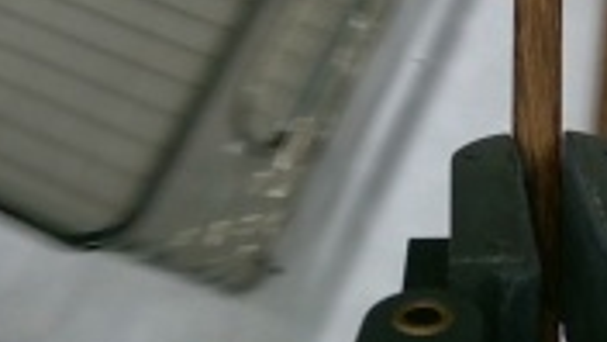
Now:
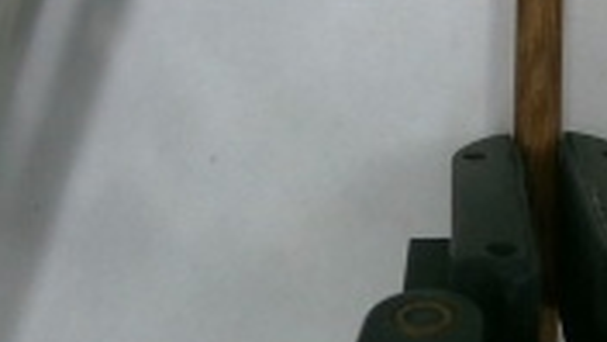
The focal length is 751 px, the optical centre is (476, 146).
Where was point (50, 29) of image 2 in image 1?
[340, 215]
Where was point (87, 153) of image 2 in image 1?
[351, 280]
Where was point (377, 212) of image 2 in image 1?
hidden
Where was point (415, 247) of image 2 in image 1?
on the gripper
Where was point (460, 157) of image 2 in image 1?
on the gripper
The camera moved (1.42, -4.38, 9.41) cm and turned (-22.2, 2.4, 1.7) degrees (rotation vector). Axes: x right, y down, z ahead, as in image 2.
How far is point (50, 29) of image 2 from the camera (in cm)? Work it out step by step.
Same point in image 1: (340, 215)
Lens distortion: small
Corrected for the turn = (340, 215) rotated by (22.2, -2.4, -1.7) degrees = (298, -79)
Parallax in x = 298 − 50 = 248 px
Pixels from centre = 298 − 476 = -178 px
Depth = (focal length × move right − pixels from centre × move ahead) ÷ parallax = (751 × 1.42 − (-178) × 9.41) ÷ 248 = (1066.42 − (-1674.98)) ÷ 248 = 2741.4 ÷ 248 = 11.1 cm
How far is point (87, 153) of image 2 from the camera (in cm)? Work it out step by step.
Same point in image 1: (351, 280)
Lens distortion: small
Corrected for the turn = (351, 280) rotated by (22.2, -2.4, -1.7) degrees = (317, -11)
Parallax in x = 317 − 87 = 230 px
Pixels from centre = 317 − 476 = -159 px
Depth = (focal length × move right − pixels from centre × move ahead) ÷ parallax = (751 × 1.42 − (-159) × 9.41) ÷ 230 = (1066.42 − (-1496.19)) ÷ 230 = 2562.61 ÷ 230 = 11.1 cm
